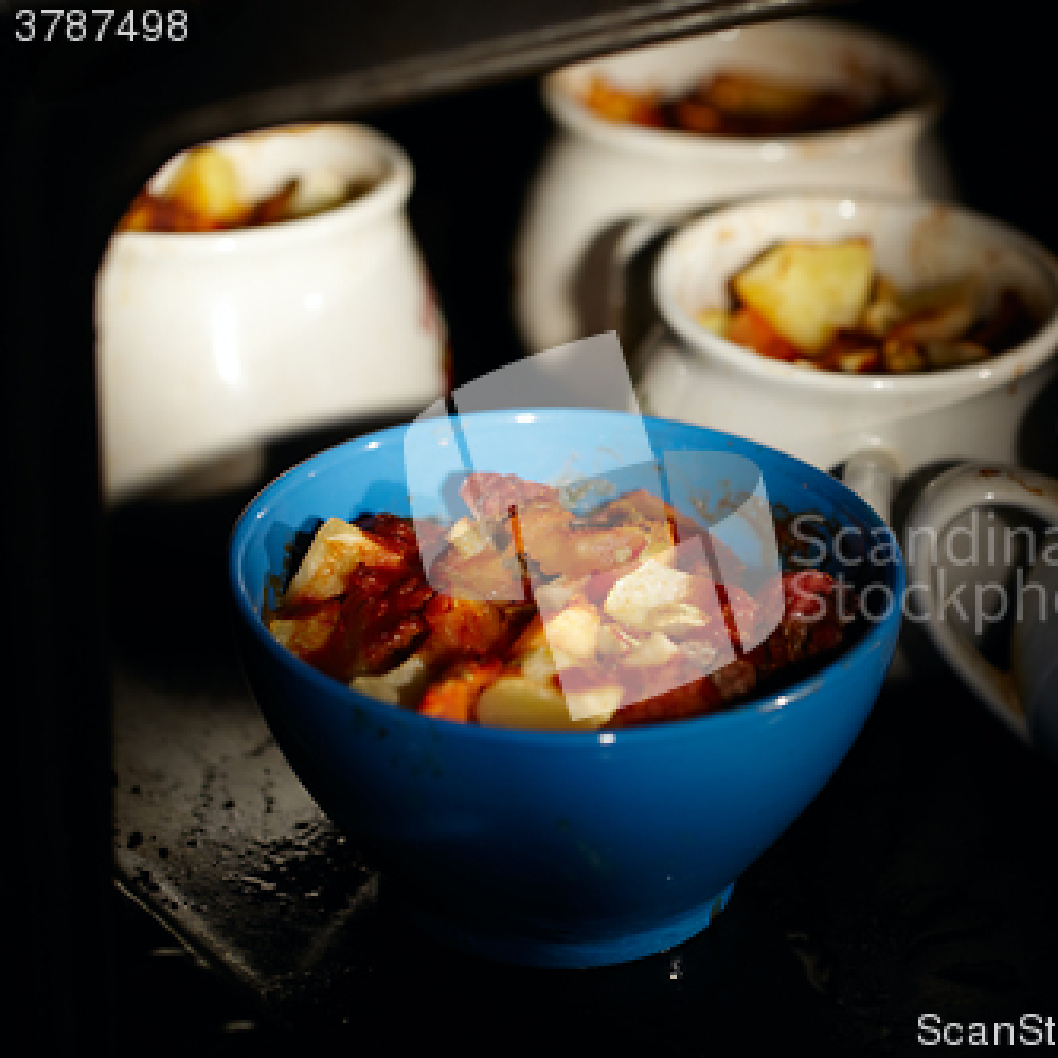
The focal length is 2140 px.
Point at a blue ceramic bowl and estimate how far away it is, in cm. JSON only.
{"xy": [560, 792], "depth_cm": 43.8}
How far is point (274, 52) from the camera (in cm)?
38.2
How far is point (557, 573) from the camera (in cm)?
49.5
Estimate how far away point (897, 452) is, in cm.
56.0
